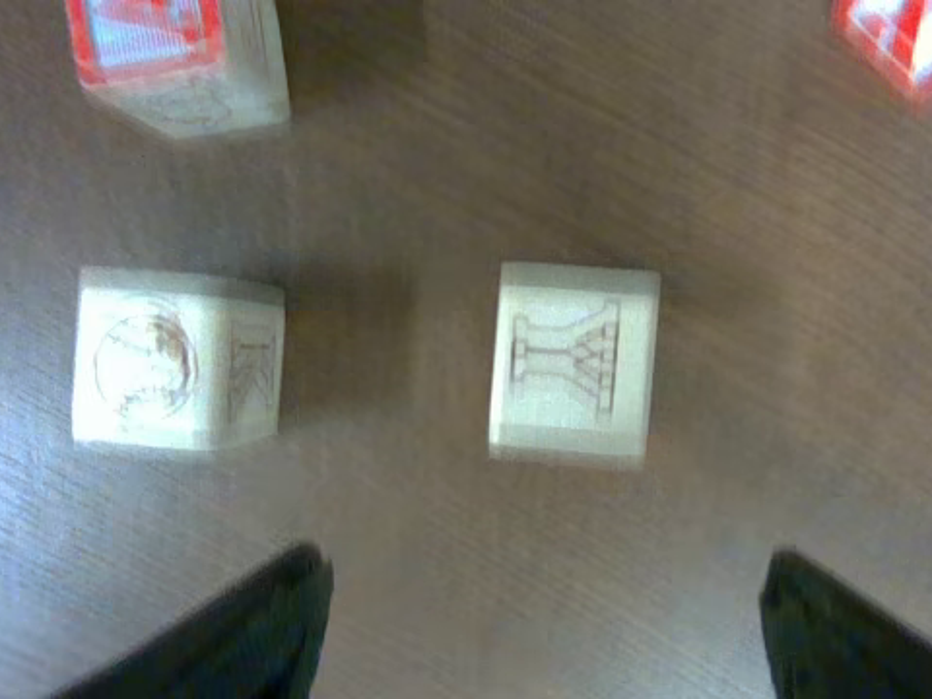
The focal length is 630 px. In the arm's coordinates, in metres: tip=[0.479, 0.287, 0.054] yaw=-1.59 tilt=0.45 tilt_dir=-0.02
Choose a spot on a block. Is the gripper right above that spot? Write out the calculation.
Block: at (179, 360)
Going straight down, the gripper lands at: (542, 496)
Error right in the image ~ -0.072 m
Error up in the image ~ 0.033 m
Image right, in the arm's axes = (cos(yaw), sin(yaw)) = (cos(-1.59), sin(-1.59)) = (-0.019, -1.000)
Image up, in the arm's axes = (-sin(yaw), cos(yaw)) = (1.000, -0.019)
Move = error right * image right + error up * image up = -0.072 * (-0.019, -1.000) + 0.033 * (1.000, -0.019) = (0.034, 0.071) m
New position = tip + move = (0.479, 0.287) + (0.034, 0.071) = (0.513, 0.358) m
Length of the move = sqrt(0.034**2 + 0.071**2) = 0.079 m
Lined up (within 0.02 m)? 0.079 >= 0.02, so no
